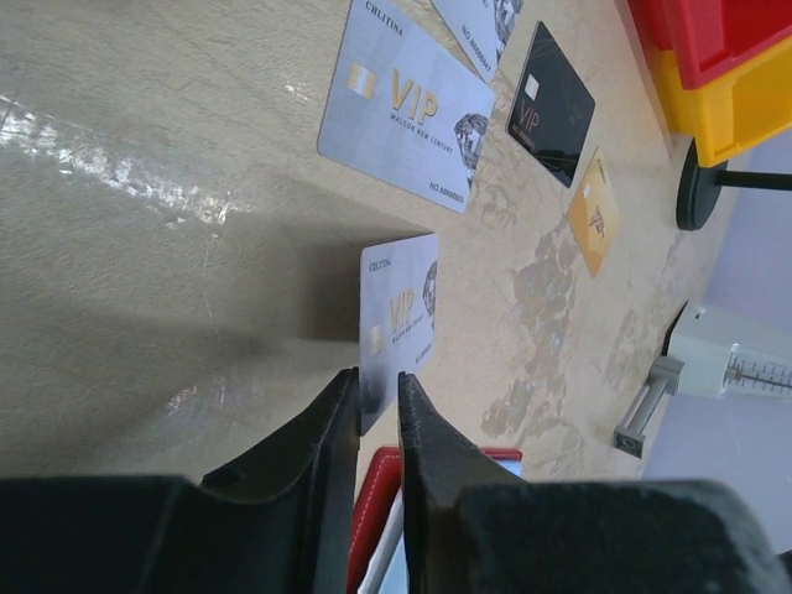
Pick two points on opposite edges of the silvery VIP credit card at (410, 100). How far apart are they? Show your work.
Real size ≈ 5.3 cm
Edge pixels: (389, 182), (427, 35)
Apparent size = √((427 - 389)² + (182 - 35)²) = 152 px
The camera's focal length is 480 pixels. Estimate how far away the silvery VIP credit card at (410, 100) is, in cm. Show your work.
Distance = focal length · real size / apparent size = 480 · 5.3 / 152 = 16.7 cm
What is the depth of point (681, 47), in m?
0.288
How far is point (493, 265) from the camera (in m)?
0.245
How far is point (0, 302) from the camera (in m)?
0.100
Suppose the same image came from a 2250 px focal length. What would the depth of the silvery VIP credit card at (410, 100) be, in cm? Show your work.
Distance = focal length · real size / apparent size = 2250 · 5.3 / 152 = 78.5 cm
